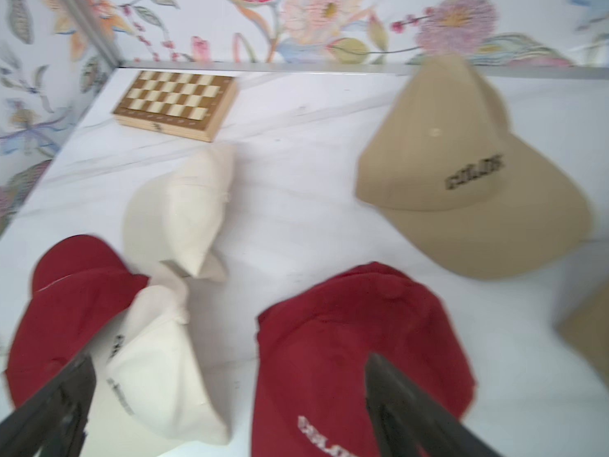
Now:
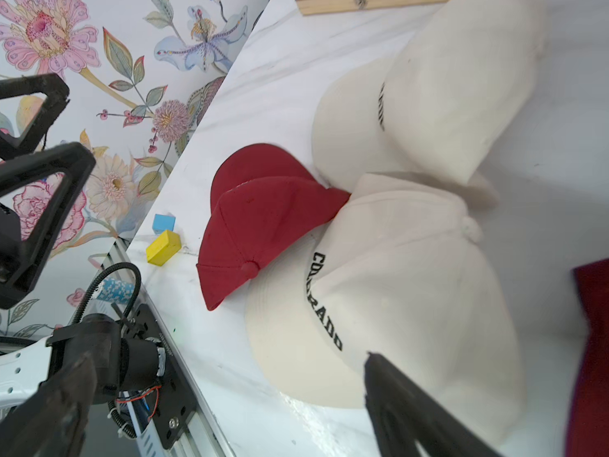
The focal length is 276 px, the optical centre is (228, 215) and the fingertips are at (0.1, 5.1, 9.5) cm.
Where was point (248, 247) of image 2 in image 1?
[53, 345]
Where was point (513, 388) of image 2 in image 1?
[214, 413]
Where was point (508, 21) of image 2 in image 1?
[209, 182]
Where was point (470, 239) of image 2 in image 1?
[179, 323]
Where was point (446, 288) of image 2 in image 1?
[169, 357]
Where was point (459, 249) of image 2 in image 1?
[174, 330]
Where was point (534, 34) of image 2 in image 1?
[221, 190]
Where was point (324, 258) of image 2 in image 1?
[123, 340]
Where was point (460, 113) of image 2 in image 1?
[189, 234]
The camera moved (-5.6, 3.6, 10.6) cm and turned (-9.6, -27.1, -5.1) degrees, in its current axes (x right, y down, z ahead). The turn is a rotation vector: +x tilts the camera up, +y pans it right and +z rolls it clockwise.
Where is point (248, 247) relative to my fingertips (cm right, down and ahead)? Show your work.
In image 1: (53, 345)
Lens distortion: small
Without the rotation = (53, 345) rotated by (9.6, 27.1, 5.1) degrees = (201, 269)
Disparity in x = 201 − 248 = -47 px
Pixels from centre = 201 − 228 = -27 px
Depth = (focal length × move right − pixels from centre × move ahead) ÷ disparity = (276 × (-5.6) − (-27) × 10.6) ÷ (-47) = (-1545.6 − (-286.2)) ÷ (-47) = -1259.4 ÷ (-47) = 26.8 cm
Right of the camera ≈ 1.9 cm
Down from the camera ≈ 2.9 cm
From the fingertips = (right, down, depth) − fingertips = (1.9, 2.9, 26.8) − (0.1, 5.1, 9.5) = (1.8, -2.2, 17.3) cm
Would closing now pinch that exact spot? no
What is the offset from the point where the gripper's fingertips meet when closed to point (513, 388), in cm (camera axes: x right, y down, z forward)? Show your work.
In image 1: (214, 413)
Lens distortion: small
Without the rotation = (214, 413) rotated by (9.6, 27.1, 5.1) degrees = (330, 365)
Disparity in x = 330 − 513 = -183 px
Pixels from centre = 330 − 228 = 102 px
Depth = (focal length × move right − pixels from centre × move ahead) ÷ disparity = (276 × (-5.6) − 102 × 10.6) ÷ (-183) = (-1545.6 − 1081.2) ÷ (-183) = -2626.8 ÷ (-183) = 14.4 cm
Right of the camera ≈ 14.9 cm
Down from the camera ≈ 8.5 cm
From the fingertips = (right, down, depth) − fingertips = (14.9, 8.5, 14.4) − (0.1, 5.1, 9.5) = (14.8, 3.4, 4.9) cm
Would closing now pinch that exact spot? no
